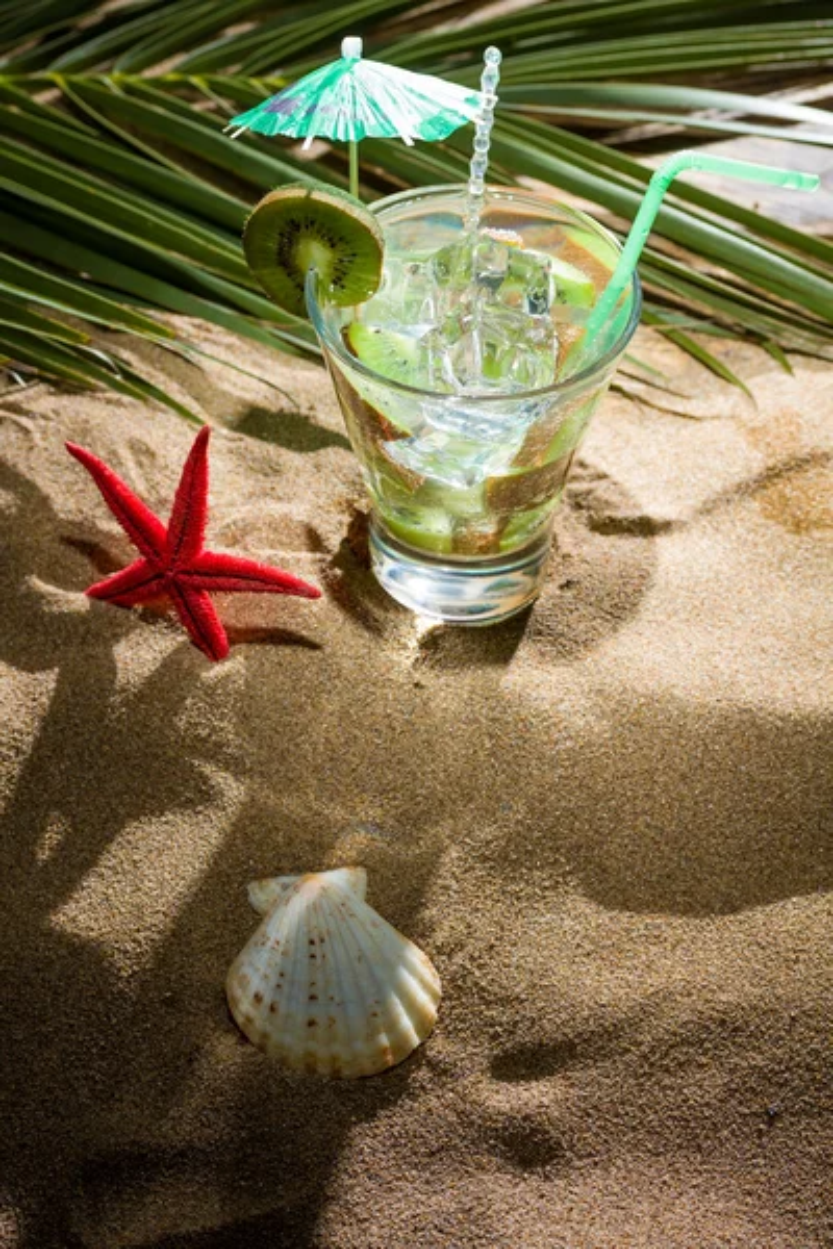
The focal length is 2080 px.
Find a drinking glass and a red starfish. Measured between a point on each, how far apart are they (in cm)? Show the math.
Drinking glass: at (473, 444), depth ~ 60.2 cm
Red starfish: at (180, 552), depth ~ 64.1 cm
Difference in the image plane ~ 9.5 cm
Depth difference = 64.1 - 60.2 = 3.9 cm
Distance = sqrt(difference in the image plane**2 + depth difference**2) = sqrt(9.5**2 + 3.9**2) = 10.3 cm
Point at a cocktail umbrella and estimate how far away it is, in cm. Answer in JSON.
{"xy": [363, 105], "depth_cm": 57.2}
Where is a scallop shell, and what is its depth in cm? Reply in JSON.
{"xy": [330, 979], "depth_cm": 57.1}
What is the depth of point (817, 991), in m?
0.585
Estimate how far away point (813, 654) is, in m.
0.656
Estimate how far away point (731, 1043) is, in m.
0.576
